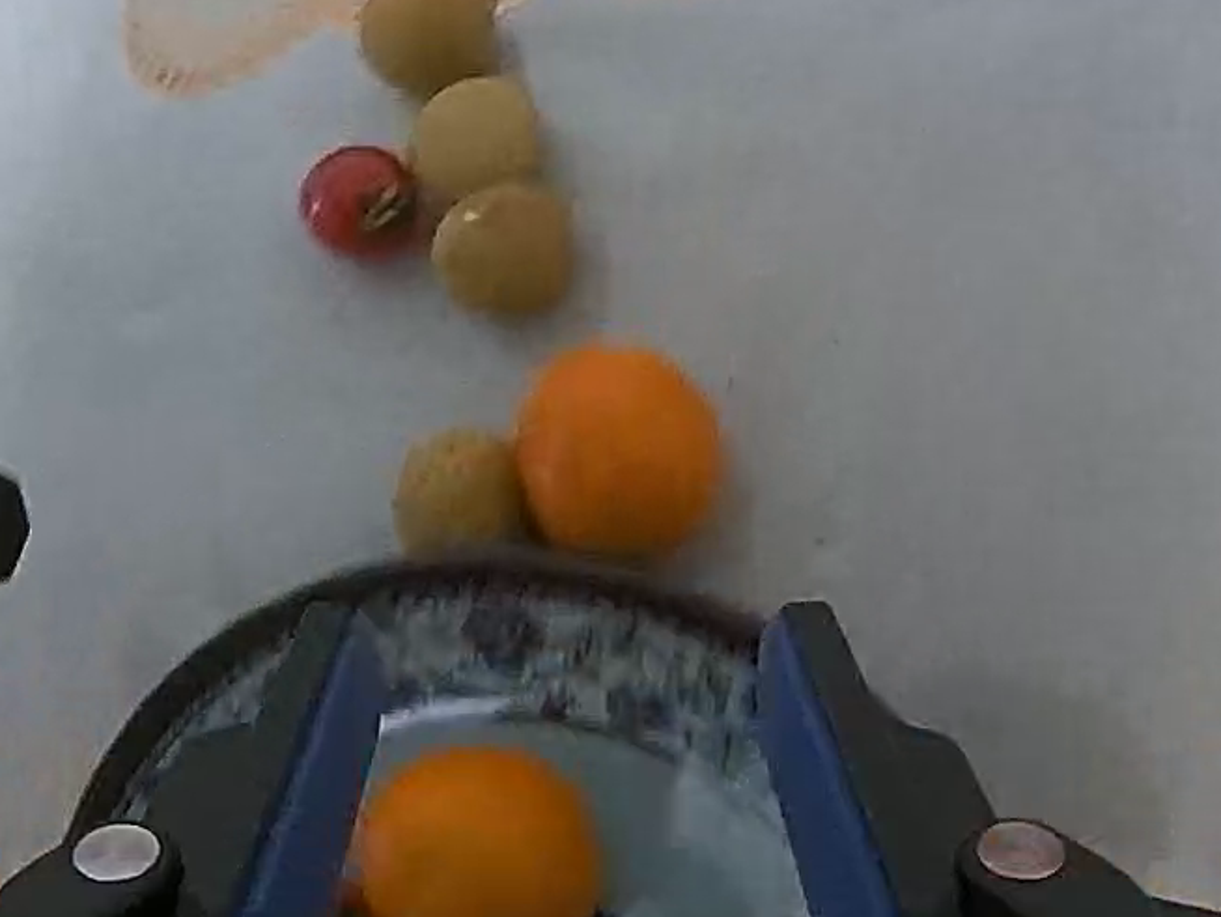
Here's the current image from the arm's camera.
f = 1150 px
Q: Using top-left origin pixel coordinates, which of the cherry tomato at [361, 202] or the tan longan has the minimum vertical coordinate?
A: The cherry tomato
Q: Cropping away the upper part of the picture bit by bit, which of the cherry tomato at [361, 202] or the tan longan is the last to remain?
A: The tan longan
